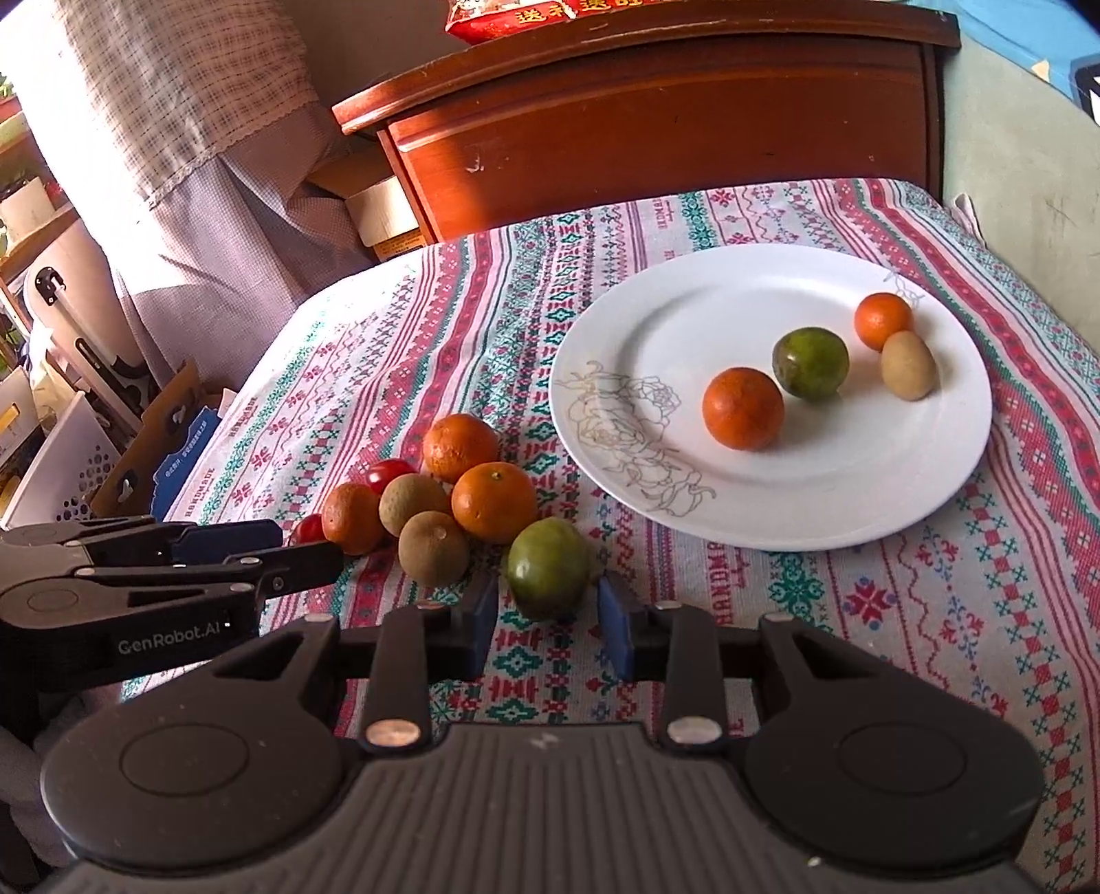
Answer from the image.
What should the robot do to move the green fruit located at (x=548, y=574) to where the brown fruit located at (x=434, y=548) is? Give the distances along the camera's left/right, up/down and forward/back. (Unit: millimetres) Use signs: + is right and up and forward. Answer: [-40, 4, 22]
Taking the plate located at (x=914, y=496) as the fixed target, in which direction, right or left, must the brown fruit located at (x=434, y=548) travel within the frame? Answer: right
With fingers that open to 50 mm, is the green fruit located at (x=548, y=574) narrow enough for the gripper to close around it? True or false? Answer: True.
